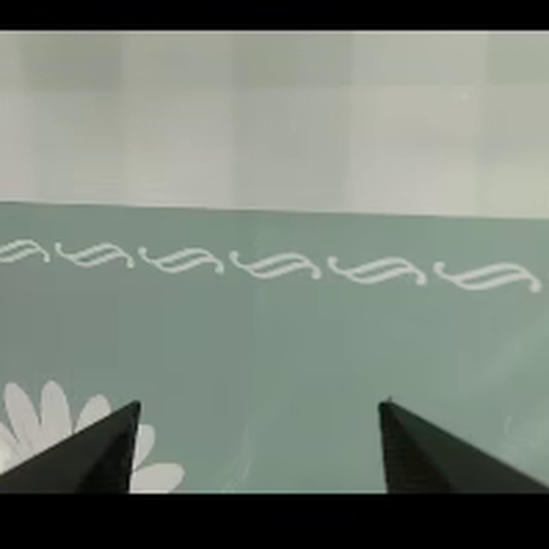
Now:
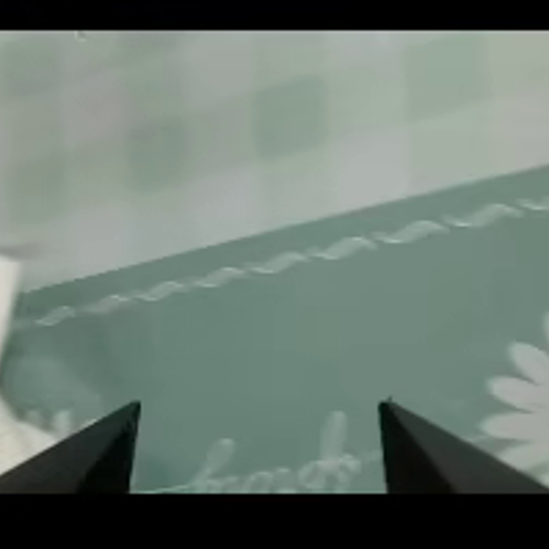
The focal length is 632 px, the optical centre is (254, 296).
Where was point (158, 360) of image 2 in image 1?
[240, 379]
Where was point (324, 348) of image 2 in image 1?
[506, 440]
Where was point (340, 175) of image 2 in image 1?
out of view
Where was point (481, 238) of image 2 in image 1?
out of view
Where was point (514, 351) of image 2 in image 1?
out of view
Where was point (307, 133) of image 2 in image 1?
out of view
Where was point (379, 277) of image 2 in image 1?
out of view
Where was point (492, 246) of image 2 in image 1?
out of view
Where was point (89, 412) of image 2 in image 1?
hidden
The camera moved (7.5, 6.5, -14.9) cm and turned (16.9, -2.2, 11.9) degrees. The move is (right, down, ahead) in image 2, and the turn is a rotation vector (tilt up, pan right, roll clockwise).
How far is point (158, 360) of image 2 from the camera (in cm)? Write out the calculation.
Match in image 1: (240, 379)
Lens distortion: small
Corrected for the turn = (240, 379) rotated by (-16.9, 2.2, -11.9) degrees = (304, 580)
Parallax in y = 580 - 360 = 220 px
Pixels from centre = 580 - 296 = 284 px
Depth = (focal length * move down - pixels from centre * move ahead) / parallax = (632 * 6.5 - 284 * (-14.9)) / 220 = (4108 - (-4231.6)) / 220 = 8339.6 / 220 = 37.9 cm
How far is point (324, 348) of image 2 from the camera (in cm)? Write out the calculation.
Match in image 1: (506, 440)
Lens distortion: small
Corrected for the turn = (506, 440) rotated by (-16.9, 2.2, -11.9) degrees = (612, 591)
Parallax in x = 612 - 324 = 288 px
Pixels from centre = 612 - 254 = 358 px
Depth = (focal length * move right - pixels from centre * move ahead) / parallax = (632 * 7.5 - 358 * (-14.9)) / 288 = (4740 - (-5334.2)) / 288 = 10074.2 / 288 = 35.0 cm
